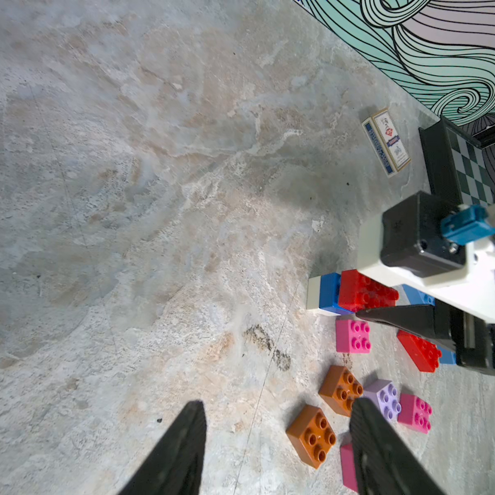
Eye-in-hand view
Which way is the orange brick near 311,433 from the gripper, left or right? right
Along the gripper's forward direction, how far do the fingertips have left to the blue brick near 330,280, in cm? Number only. 16.9
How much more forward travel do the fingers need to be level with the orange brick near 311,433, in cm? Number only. 8.4
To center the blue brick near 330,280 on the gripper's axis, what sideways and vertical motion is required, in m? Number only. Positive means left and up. -0.052, -0.058
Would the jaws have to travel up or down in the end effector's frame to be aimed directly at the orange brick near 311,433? down
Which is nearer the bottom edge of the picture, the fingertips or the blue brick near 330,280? the fingertips
